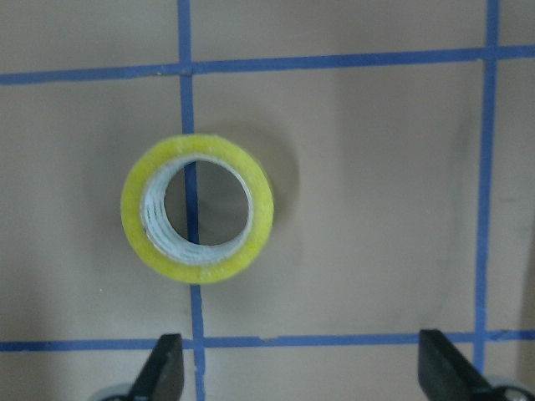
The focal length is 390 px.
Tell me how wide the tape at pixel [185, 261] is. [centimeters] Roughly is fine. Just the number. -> 11
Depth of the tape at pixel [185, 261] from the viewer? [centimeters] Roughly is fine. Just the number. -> 29
